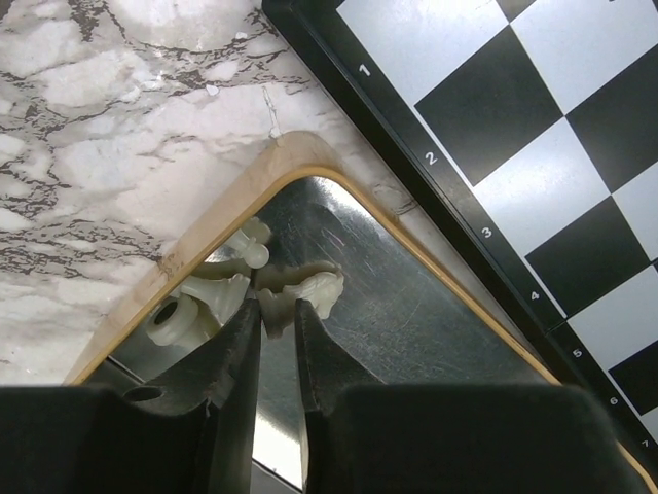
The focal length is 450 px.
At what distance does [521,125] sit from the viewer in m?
0.132

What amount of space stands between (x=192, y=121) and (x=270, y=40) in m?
0.034

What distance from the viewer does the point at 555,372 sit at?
171 millimetres

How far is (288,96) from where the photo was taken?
0.447 ft

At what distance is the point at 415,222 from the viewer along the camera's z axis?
0.158 metres

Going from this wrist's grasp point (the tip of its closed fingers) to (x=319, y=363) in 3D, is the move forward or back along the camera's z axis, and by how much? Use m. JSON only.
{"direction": "back", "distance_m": 0.058}

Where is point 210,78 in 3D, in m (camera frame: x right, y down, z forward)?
(-0.036, -0.050, 0.132)

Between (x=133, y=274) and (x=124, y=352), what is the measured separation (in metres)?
0.031

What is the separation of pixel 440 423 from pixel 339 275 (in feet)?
0.407

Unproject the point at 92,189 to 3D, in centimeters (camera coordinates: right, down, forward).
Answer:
(-7.7, -1.9, 14.0)

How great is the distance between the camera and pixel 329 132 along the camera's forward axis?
0.142 meters

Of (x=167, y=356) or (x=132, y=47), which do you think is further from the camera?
(x=167, y=356)

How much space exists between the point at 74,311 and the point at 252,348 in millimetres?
91

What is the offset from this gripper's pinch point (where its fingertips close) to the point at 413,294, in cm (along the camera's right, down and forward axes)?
(4.8, -0.3, 1.7)

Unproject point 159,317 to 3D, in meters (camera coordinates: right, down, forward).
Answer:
(-0.057, 0.024, 0.146)

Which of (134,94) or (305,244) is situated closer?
(134,94)

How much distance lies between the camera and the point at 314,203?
0.147 meters

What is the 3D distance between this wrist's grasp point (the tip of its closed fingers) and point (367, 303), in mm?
36

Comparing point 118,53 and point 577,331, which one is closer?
point 118,53

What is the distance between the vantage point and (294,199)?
0.145 m

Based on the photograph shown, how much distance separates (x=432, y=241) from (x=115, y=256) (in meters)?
0.111

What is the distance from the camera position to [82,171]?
13.7 cm

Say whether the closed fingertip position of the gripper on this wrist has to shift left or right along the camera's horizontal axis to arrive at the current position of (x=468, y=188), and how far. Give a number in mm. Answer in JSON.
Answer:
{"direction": "right", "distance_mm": 59}

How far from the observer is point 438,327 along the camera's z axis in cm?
17.3

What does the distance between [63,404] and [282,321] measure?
11.6cm
